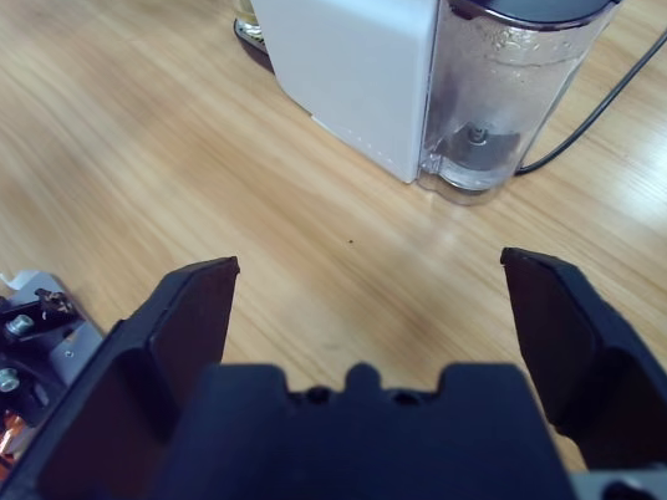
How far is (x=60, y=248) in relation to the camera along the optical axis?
35.6cm

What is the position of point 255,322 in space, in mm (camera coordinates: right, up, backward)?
(-63, -59, -302)

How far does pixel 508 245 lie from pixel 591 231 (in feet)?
0.231

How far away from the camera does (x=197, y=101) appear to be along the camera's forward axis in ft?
1.338

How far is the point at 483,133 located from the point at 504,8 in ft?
0.265

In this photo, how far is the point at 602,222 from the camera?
29.7 cm

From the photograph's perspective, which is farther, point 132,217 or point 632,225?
point 132,217

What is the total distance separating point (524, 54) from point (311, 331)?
0.738 ft

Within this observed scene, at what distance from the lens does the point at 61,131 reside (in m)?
0.416

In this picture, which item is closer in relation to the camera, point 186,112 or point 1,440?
point 1,440

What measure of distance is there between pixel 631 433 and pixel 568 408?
0.015 meters

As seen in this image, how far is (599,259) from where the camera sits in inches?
11.21

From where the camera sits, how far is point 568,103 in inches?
13.70

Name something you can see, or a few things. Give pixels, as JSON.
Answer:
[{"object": "clear water tank", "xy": [509, 78]}]

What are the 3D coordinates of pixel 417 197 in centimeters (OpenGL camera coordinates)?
(7.5, 4.7, -33.0)

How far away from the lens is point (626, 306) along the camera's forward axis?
267 mm

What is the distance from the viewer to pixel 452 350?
0.272m

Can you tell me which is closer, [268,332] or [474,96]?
[474,96]
